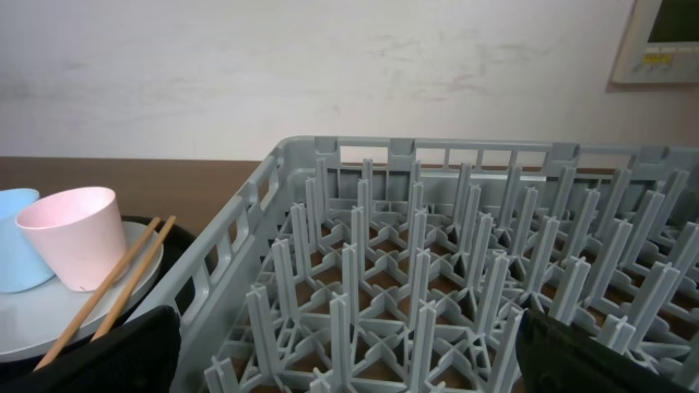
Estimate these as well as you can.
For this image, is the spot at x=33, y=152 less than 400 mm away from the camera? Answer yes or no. No.
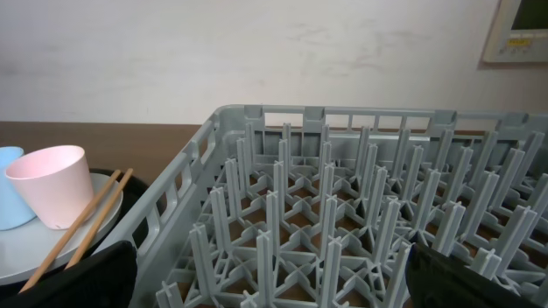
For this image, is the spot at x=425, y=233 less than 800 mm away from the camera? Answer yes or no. Yes.
